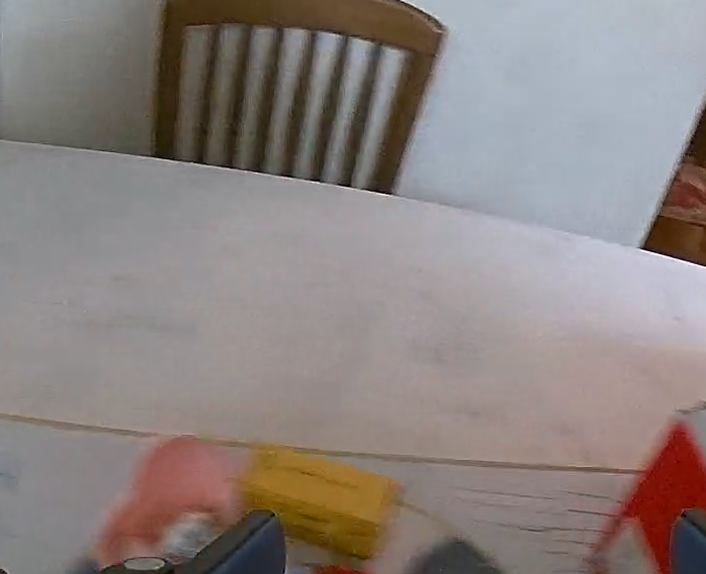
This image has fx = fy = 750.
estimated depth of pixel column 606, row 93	130.6 centimeters
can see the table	Yes
